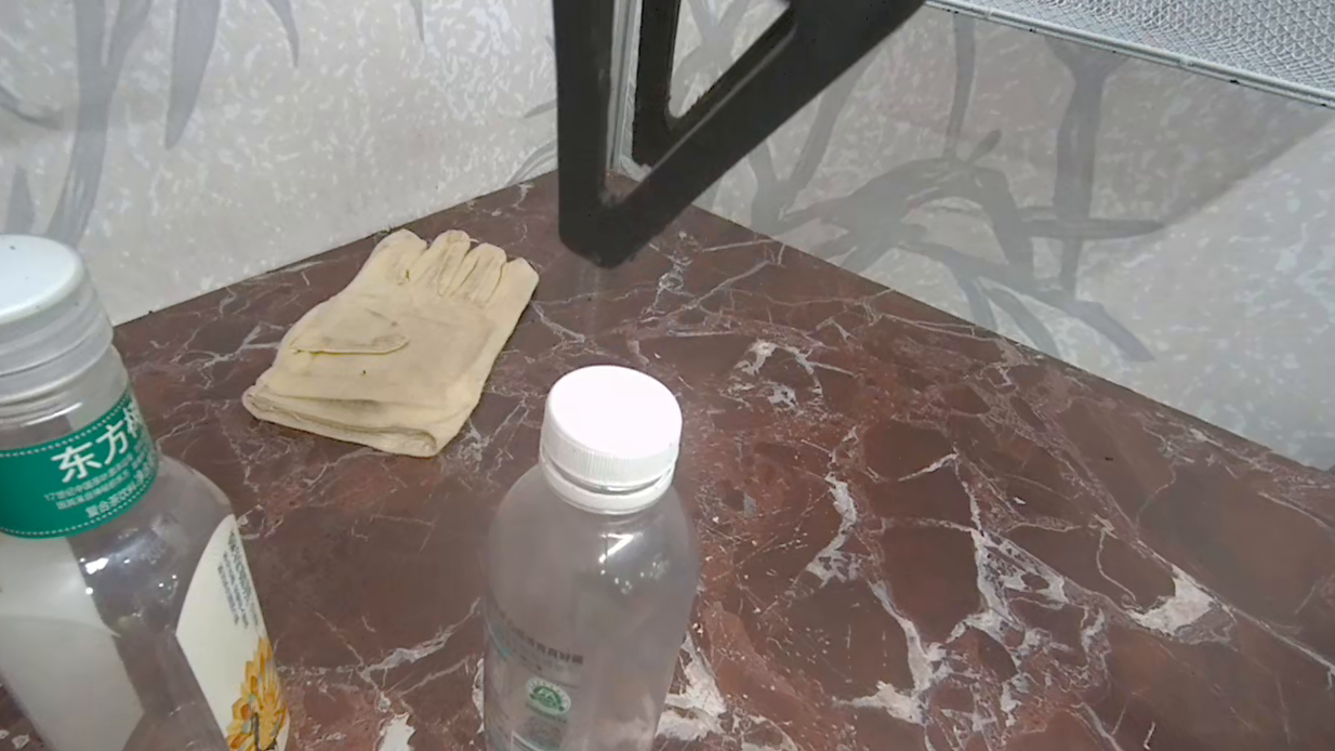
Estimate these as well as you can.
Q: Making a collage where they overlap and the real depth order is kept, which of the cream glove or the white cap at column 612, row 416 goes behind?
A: the cream glove
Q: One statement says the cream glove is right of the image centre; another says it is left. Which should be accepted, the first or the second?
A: the second
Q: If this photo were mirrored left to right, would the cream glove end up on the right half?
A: yes
